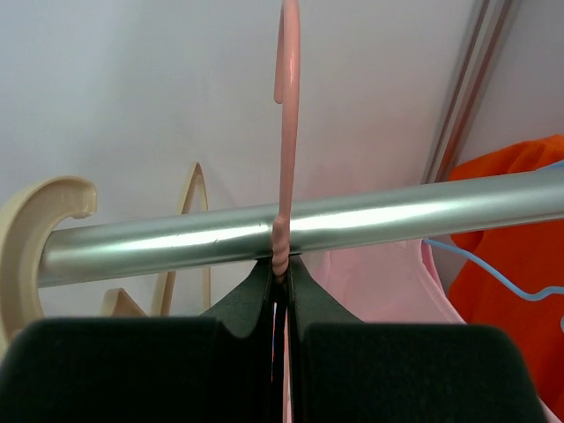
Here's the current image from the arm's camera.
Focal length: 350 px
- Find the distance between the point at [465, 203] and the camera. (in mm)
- approx. 121 mm
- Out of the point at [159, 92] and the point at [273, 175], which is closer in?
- the point at [159, 92]
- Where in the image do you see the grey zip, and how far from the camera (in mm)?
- I'd need a view that shows the grey zip, and this one doesn't.
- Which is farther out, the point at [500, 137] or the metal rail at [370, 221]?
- the point at [500, 137]
